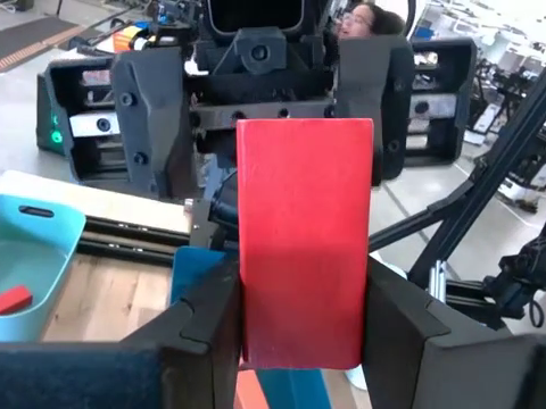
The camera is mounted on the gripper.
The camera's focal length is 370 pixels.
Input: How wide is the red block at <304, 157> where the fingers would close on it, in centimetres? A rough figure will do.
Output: 3
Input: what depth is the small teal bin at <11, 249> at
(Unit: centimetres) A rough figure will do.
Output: 51
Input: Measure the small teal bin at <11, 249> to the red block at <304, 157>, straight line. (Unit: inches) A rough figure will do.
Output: 22
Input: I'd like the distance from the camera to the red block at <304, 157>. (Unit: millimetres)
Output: 84
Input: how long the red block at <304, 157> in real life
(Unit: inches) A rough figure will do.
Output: 2
